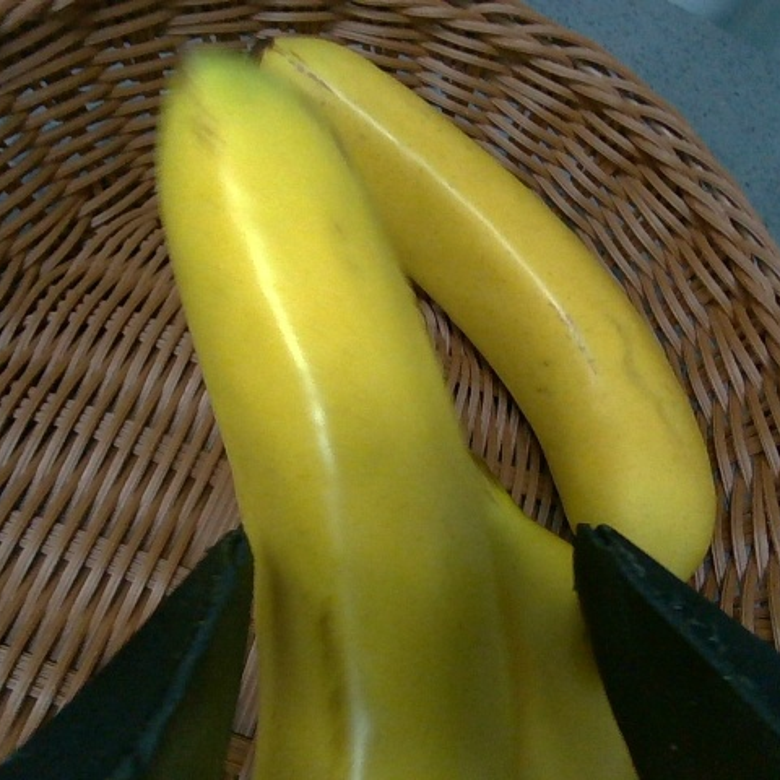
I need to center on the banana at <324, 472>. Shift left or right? left
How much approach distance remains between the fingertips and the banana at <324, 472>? 0.6 centimetres
